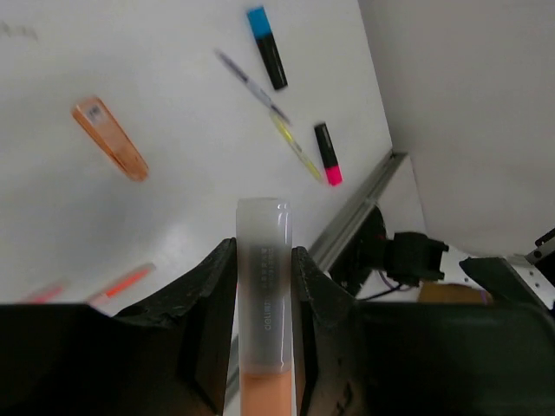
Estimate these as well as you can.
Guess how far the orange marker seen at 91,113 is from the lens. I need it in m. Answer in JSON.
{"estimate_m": 0.293}
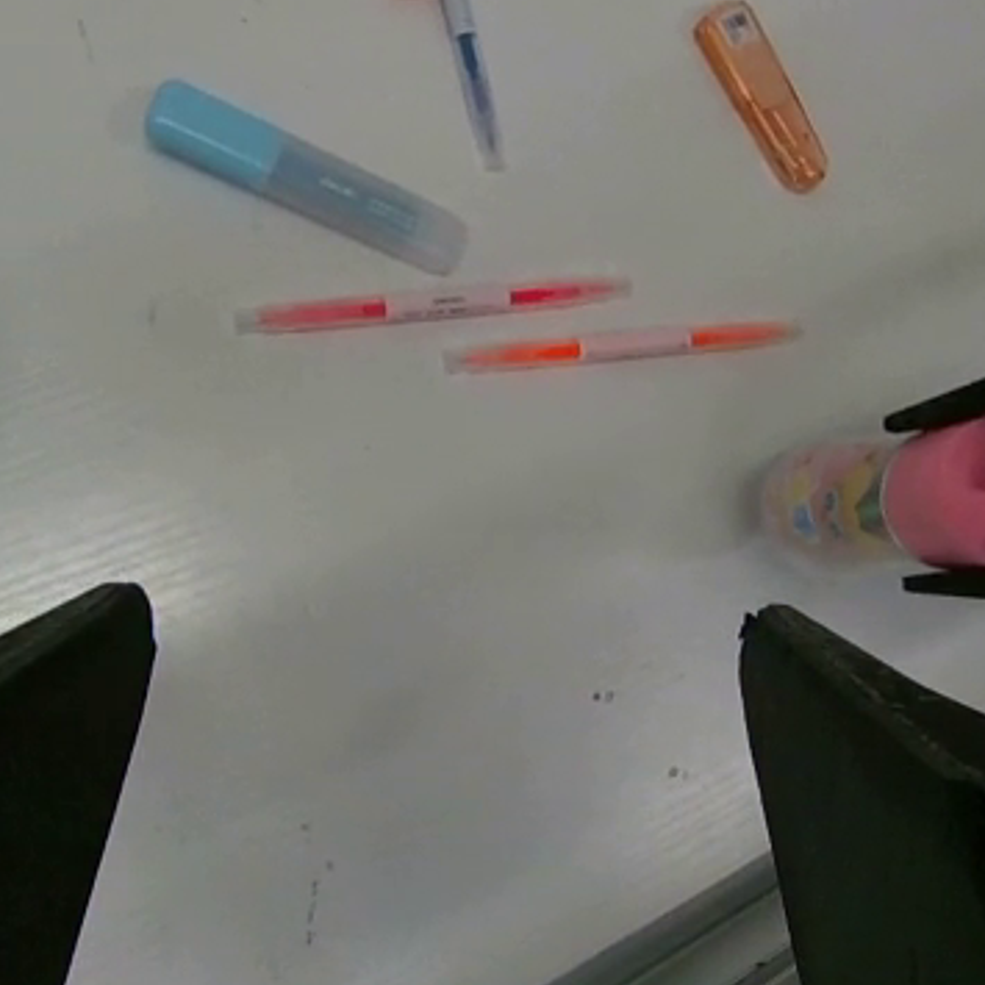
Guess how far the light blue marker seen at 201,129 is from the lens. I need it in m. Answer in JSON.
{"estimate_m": 0.373}
